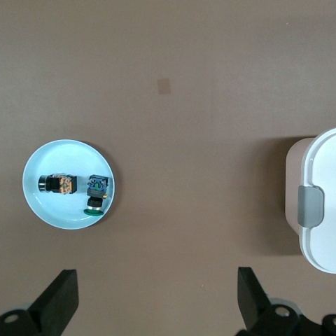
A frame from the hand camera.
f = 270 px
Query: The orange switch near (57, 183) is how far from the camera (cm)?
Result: Approximately 53.3 cm.
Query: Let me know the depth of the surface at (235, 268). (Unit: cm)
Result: Approximately 58.4 cm.
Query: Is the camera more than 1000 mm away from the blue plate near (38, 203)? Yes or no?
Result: No.
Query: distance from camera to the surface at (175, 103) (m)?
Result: Approximately 0.539 m.
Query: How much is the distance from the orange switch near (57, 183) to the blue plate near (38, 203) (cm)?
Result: Approximately 7.5 cm.
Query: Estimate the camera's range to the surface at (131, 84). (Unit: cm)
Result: Approximately 53.6 cm.
